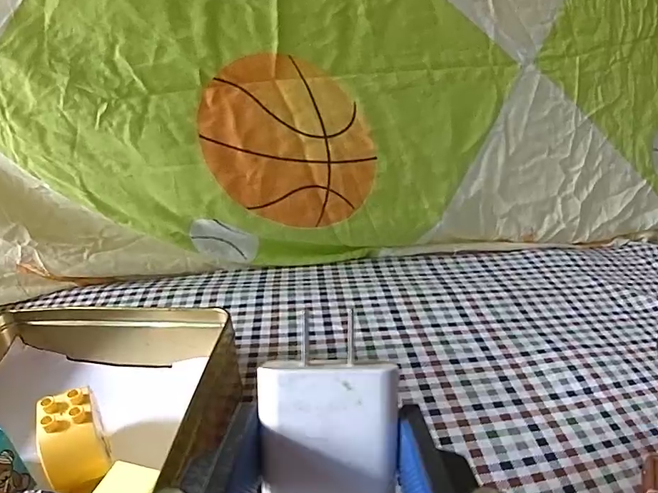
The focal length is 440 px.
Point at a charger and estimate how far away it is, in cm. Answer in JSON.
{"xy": [330, 419], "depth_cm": 10.9}
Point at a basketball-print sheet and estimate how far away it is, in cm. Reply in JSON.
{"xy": [56, 52], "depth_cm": 27.2}
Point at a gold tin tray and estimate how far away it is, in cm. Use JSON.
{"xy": [91, 335], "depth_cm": 27.7}
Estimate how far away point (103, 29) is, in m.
0.274
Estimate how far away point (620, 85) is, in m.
0.372
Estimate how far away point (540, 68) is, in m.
0.355
